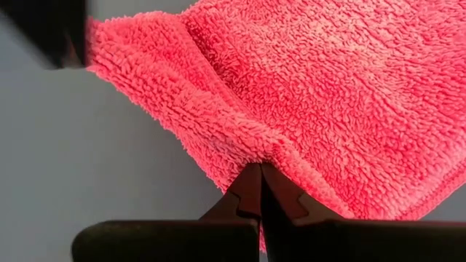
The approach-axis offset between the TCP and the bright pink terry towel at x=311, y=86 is 3 centimetres.
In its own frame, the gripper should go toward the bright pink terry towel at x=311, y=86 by 3 centimetres to the right and 4 centimetres up.
